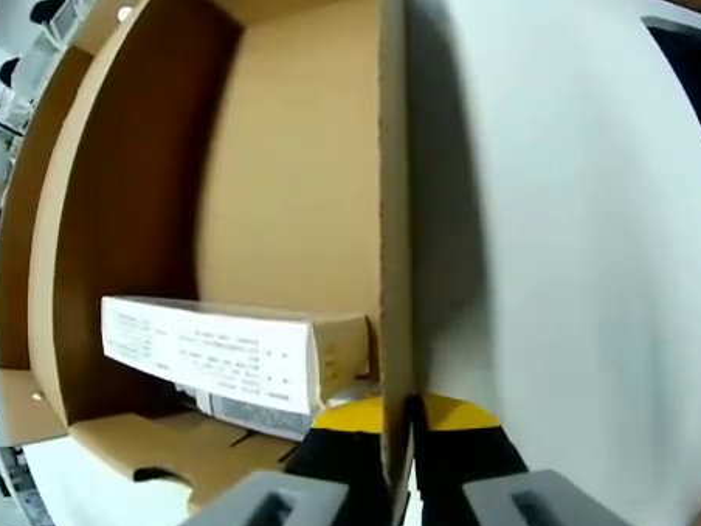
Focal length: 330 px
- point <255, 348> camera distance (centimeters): 9.7
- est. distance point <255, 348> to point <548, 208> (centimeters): 14.3
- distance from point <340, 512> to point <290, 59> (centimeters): 23.7
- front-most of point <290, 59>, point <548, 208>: point <548, 208>
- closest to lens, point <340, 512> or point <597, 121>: point <340, 512>
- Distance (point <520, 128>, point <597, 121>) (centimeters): 5.1
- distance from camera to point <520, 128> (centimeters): 14.6
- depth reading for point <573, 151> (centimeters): 13.7
